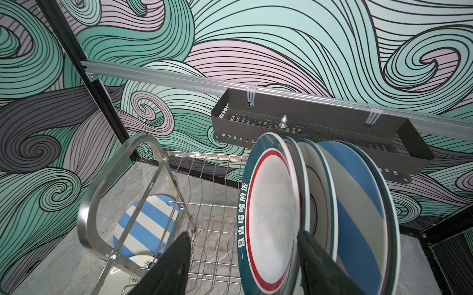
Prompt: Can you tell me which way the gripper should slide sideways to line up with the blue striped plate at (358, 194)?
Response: right

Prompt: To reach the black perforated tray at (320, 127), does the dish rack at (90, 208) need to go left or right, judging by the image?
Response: right

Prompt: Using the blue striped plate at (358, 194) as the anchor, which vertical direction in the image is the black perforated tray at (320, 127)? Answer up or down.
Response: up

